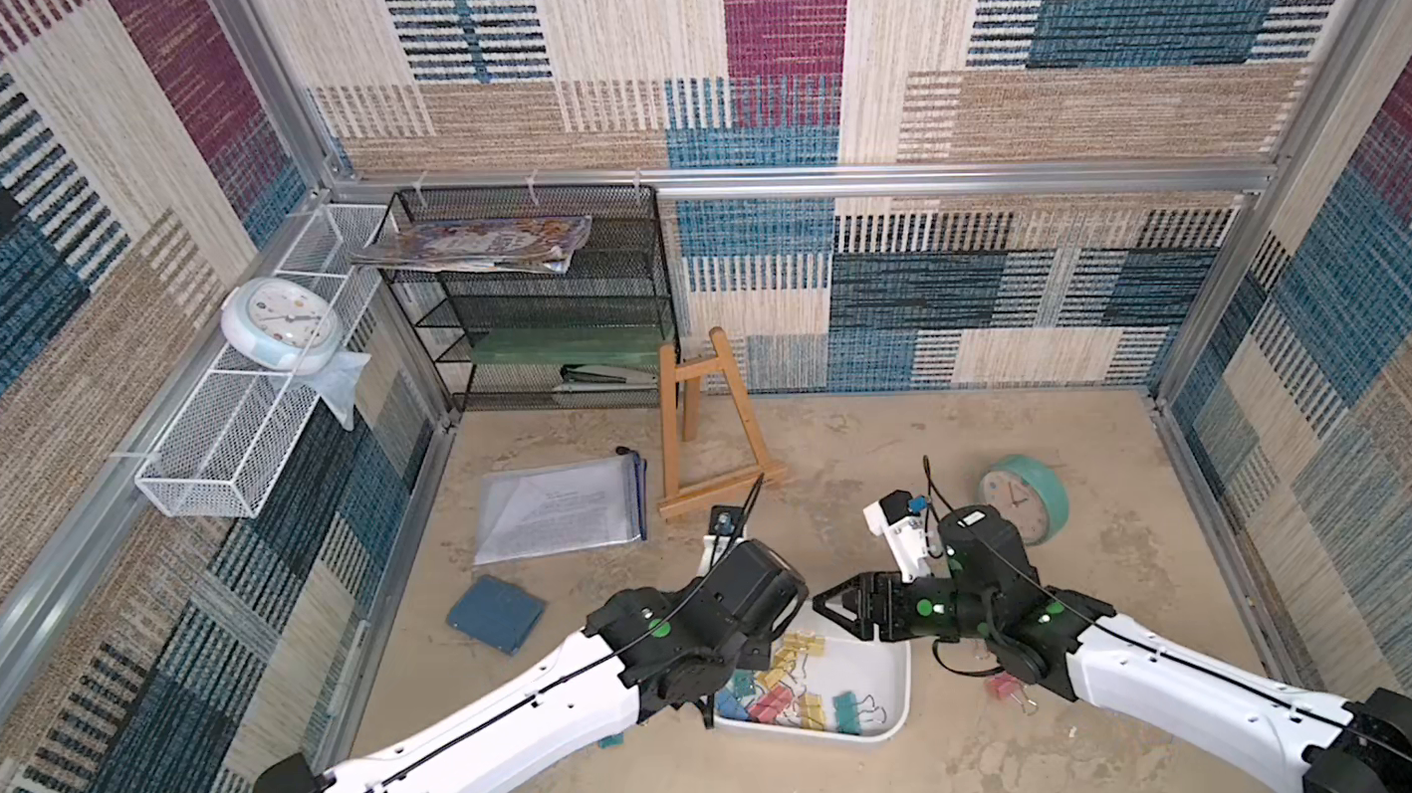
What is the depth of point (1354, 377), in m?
0.863
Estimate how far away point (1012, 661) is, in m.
0.631
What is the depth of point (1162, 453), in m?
1.159
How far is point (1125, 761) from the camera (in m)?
0.865
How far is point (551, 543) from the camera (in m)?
1.046
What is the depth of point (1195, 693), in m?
0.523
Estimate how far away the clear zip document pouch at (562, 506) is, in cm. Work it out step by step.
Edge pixels: (479, 520), (646, 493)
Physical span ≈ 24.3 cm
Span in the image = sqrt((646 - 479)^2 + (520 - 493)^2) = 169 px
Focal length ≈ 760 px
Distance from the camera = focal length * physical span / span in the image = 760 * 24.3 / 169 = 109.3 cm
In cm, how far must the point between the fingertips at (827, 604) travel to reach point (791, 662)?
16.4
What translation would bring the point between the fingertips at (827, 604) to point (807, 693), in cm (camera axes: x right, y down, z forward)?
-1.8, 12.6, 10.6
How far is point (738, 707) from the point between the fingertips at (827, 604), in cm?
18.7
